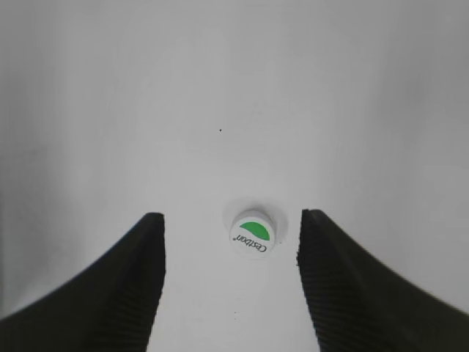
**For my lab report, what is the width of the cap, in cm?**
3.0cm.

